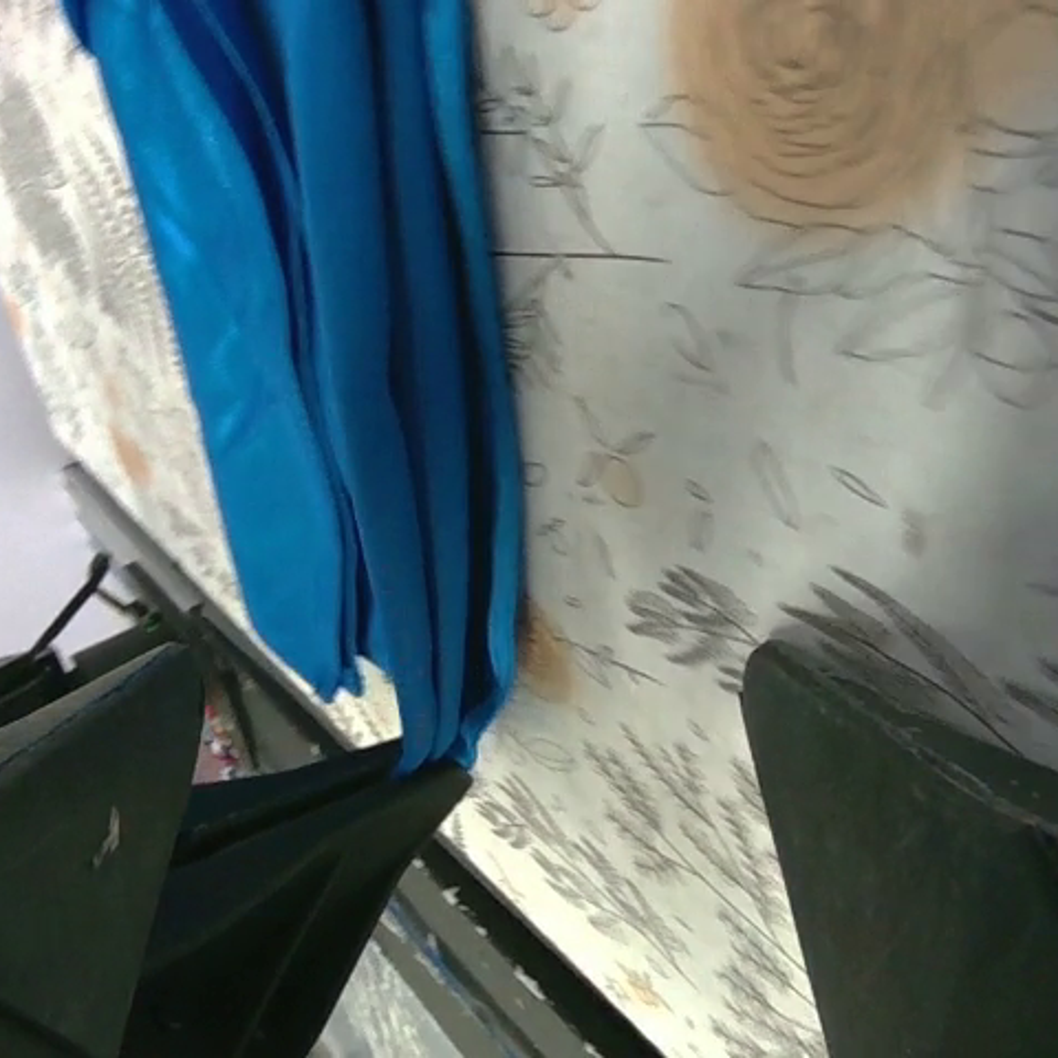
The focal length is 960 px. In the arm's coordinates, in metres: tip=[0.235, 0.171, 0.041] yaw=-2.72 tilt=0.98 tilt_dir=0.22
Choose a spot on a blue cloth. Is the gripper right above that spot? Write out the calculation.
Blue cloth: pixel (342, 100)
Spot straight below the gripper: (654, 563)
Error right in the image ≈ -0.061 m
Error up in the image ≈ 0.066 m
Image right, in the arm's axes = (cos(yaw), sin(yaw)) = (cos(-2.72), sin(-2.72)) = (-0.912, -0.409)
Image up, in the arm's axes = (-sin(yaw), cos(yaw)) = (0.409, -0.912)
Move = error right · image right + error up · image up = -0.061 · (-0.912, -0.409) + 0.066 · (0.409, -0.912) = (0.083, -0.035) m
New position = tip + move = (0.235, 0.171) + (0.083, -0.035) = (0.318, 0.136) m
Distance to move = √(0.083² + (-0.035)²) = 0.090 m
Lined up (within 0.02 m)? 0.090 ≥ 0.02, so no
